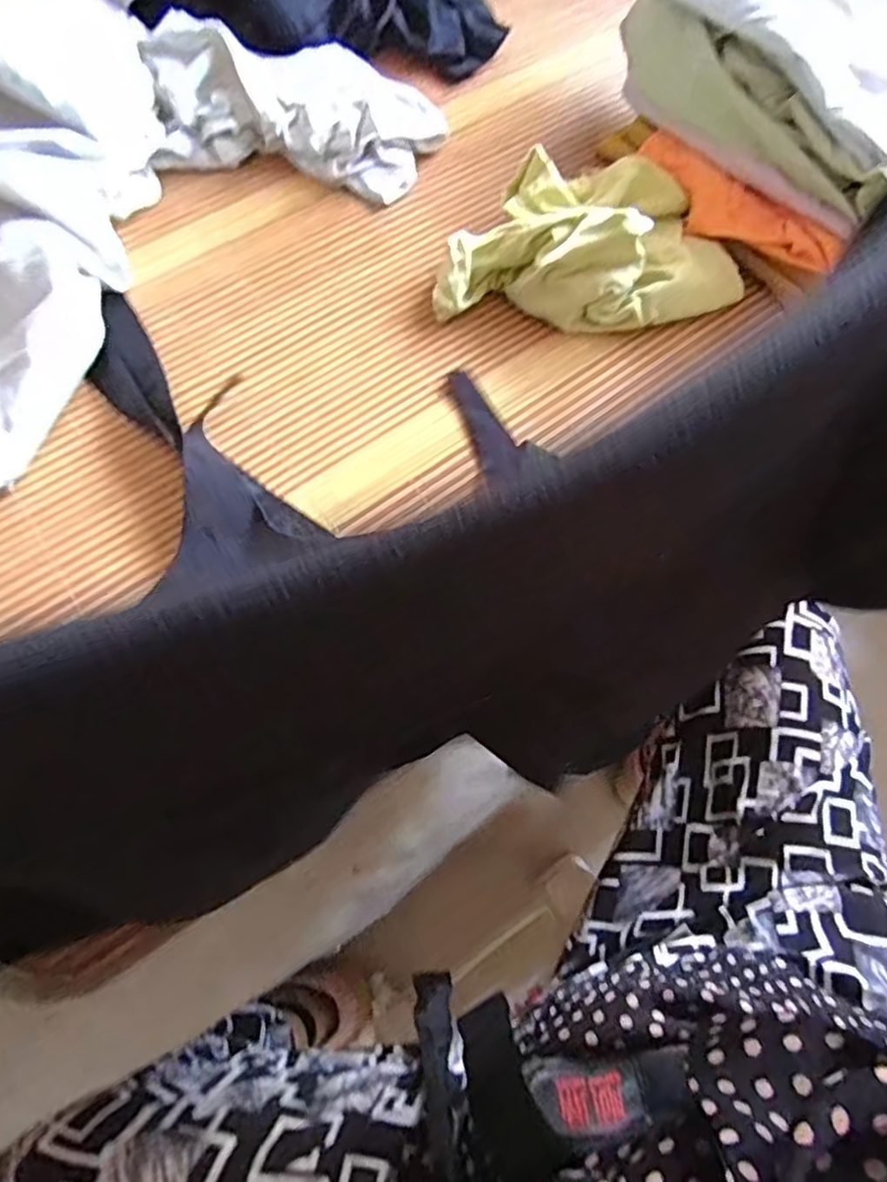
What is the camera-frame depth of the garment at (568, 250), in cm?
53.2
